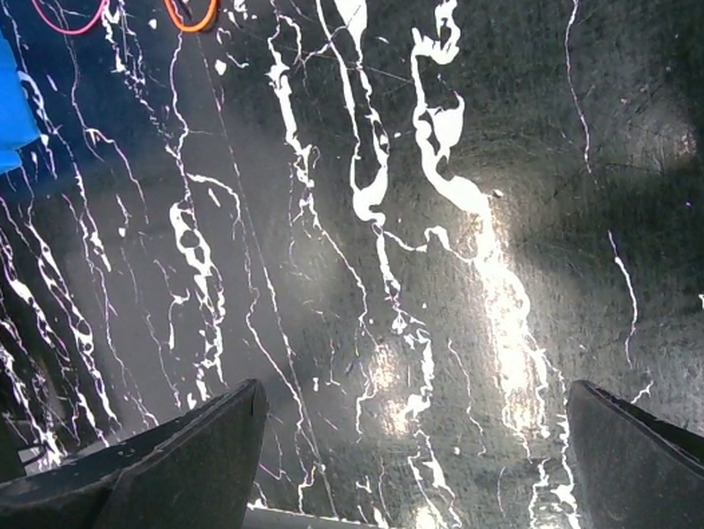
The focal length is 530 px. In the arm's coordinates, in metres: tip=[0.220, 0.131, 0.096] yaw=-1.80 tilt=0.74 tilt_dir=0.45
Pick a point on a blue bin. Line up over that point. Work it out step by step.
Blue bin: at (12, 129)
Where the gripper would land: (517, 313)
Gap right in the image ≈ -0.323 m
Gap up in the image ≈ 0.080 m
Image right, in the arm's axes = (cos(yaw), sin(yaw)) = (cos(-1.80), sin(-1.80)) = (-0.227, -0.974)
Image up, in the arm's axes = (-sin(yaw), cos(yaw)) = (0.974, -0.227)
Move = gap right · image right + gap up · image up = -0.323 · (-0.227, -0.974) + 0.080 · (0.974, -0.227) = (0.151, 0.296) m
Target = tip + move = (0.220, 0.131) + (0.151, 0.296) = (0.371, 0.427) m
Distance to move = √(0.151² + 0.296²) = 0.332 m
Lined up to begin with (within 0.02 m)? 0.332 ≥ 0.02, so no
